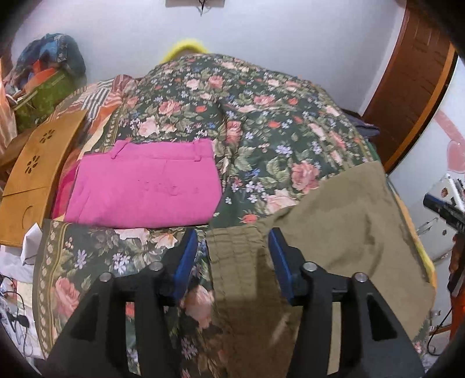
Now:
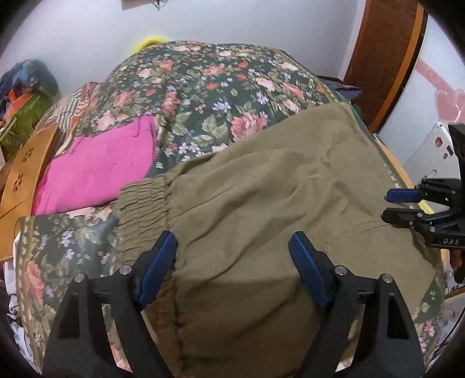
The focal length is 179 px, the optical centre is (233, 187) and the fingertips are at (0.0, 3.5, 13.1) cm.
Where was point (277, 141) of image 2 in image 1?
[335, 198]
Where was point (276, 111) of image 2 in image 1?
[327, 163]
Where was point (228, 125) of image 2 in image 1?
[289, 171]
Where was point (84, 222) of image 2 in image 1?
[141, 248]
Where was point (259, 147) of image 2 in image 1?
[322, 202]
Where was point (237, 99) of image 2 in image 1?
[296, 145]
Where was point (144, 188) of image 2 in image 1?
[238, 240]
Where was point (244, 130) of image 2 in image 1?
[302, 177]
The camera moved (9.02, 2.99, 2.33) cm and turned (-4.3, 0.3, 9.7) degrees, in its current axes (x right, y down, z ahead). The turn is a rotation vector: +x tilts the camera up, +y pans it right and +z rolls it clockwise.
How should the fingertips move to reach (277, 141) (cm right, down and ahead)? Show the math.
Same point in image 1: (335, 198)
Lens distortion: too large to triangulate
Estimated depth: about 21.2 cm
Right of the camera: about 5.5 cm
Down from the camera: about -5.7 cm
Offset = (right, down, depth) - fingertips = (5.5, -5.7, 21.2) - (0.0, 3.5, 13.1) = (5.5, -9.2, 8.1) cm
Between the fingers? no
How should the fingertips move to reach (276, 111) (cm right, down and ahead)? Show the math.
Same point in image 1: (327, 163)
Lens distortion: too large to triangulate
Estimated depth: about 27.4 cm
Right of the camera: about 7.2 cm
Down from the camera: about -12.7 cm
Offset = (right, down, depth) - fingertips = (7.2, -12.7, 27.4) - (0.0, 3.5, 13.1) = (7.2, -16.2, 14.3) cm
Between the fingers? no
